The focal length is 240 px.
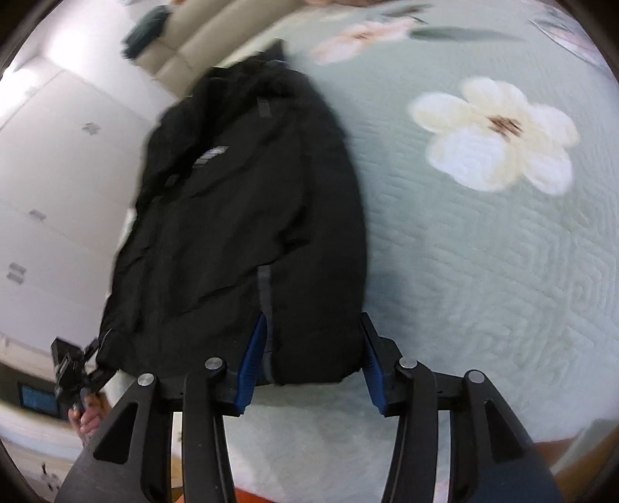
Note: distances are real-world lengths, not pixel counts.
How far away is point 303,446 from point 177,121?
473 mm

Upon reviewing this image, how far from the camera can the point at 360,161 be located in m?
0.212

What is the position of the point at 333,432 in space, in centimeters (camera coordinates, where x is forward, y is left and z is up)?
(12.7, -1.7, -11.6)

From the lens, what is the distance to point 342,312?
119mm

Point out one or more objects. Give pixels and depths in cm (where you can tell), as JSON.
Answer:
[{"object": "black jacket", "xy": [247, 216]}, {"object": "green flowered bedspread", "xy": [483, 279], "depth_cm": 12.5}]

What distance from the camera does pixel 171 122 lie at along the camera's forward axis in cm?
32.6

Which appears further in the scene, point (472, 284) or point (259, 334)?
point (472, 284)

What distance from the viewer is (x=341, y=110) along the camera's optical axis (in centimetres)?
25.6

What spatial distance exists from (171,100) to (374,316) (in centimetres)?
234.4

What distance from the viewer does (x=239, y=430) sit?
0.495 feet

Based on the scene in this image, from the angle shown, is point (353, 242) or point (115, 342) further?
point (115, 342)

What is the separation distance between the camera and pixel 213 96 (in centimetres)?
31.5

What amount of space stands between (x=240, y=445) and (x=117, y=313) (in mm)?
339

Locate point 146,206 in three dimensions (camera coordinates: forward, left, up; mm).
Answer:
(409, 338, 108)

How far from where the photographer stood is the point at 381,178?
19.5 centimetres

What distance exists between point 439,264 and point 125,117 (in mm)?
2546

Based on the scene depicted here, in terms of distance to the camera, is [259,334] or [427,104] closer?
[259,334]

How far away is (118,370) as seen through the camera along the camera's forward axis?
290 mm
